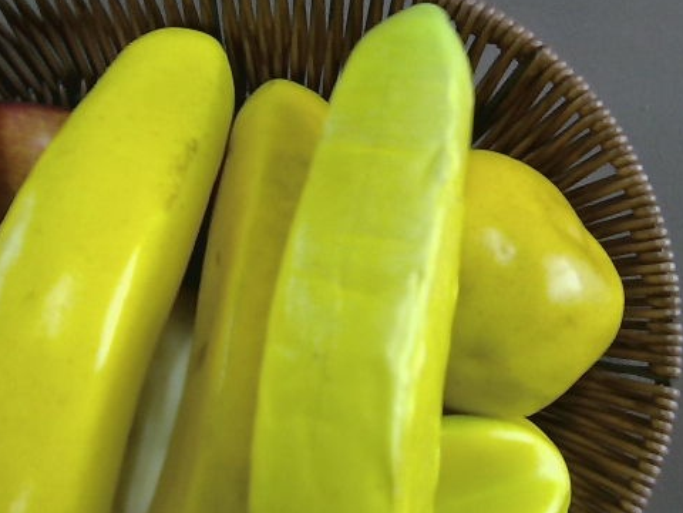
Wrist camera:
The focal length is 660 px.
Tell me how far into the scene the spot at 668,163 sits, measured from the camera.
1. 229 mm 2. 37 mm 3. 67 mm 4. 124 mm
1. 229 mm
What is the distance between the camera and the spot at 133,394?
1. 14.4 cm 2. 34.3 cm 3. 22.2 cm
1. 14.4 cm
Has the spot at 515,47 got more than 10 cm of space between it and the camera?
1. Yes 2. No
1. Yes
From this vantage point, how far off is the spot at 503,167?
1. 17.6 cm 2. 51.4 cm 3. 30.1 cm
1. 17.6 cm
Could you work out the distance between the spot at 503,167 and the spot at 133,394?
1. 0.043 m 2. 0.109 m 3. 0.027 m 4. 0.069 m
2. 0.109 m
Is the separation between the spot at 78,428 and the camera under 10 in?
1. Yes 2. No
1. Yes
